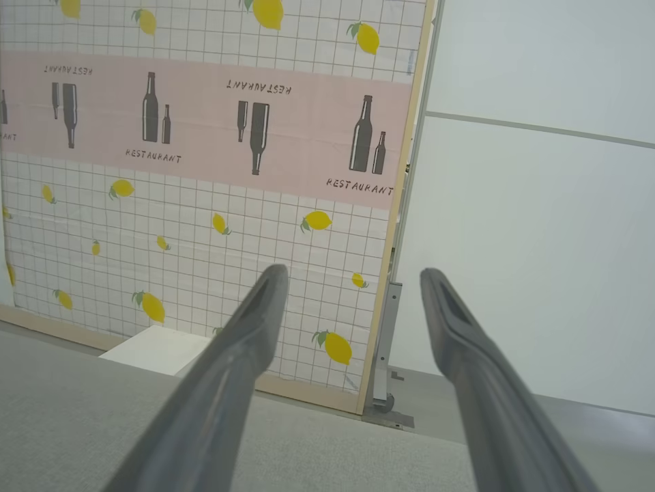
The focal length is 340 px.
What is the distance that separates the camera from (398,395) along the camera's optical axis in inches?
42.80

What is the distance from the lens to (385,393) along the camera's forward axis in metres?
0.968

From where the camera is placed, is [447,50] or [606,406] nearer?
[447,50]

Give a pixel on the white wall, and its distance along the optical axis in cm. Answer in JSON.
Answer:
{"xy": [589, 204], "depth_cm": 90.2}

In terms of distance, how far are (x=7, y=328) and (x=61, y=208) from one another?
527 mm

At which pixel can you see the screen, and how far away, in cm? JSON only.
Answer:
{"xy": [178, 204], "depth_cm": 97.8}

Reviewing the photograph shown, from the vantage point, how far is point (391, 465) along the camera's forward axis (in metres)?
0.399

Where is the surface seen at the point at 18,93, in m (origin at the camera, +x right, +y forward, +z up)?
(-0.938, 1.020, 0.461)

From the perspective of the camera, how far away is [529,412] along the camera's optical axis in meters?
0.062

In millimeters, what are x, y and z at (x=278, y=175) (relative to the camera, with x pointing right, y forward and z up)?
(-128, 903, 185)

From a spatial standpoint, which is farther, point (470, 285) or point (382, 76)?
point (470, 285)

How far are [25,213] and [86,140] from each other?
1.171 feet

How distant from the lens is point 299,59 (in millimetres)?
836

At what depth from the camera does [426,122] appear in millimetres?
953

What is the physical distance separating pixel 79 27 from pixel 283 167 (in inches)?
27.77

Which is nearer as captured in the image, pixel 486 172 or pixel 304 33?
pixel 304 33

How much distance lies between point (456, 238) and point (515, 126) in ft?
1.148

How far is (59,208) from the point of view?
3.515 feet

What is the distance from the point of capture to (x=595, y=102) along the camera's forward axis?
33.80 inches
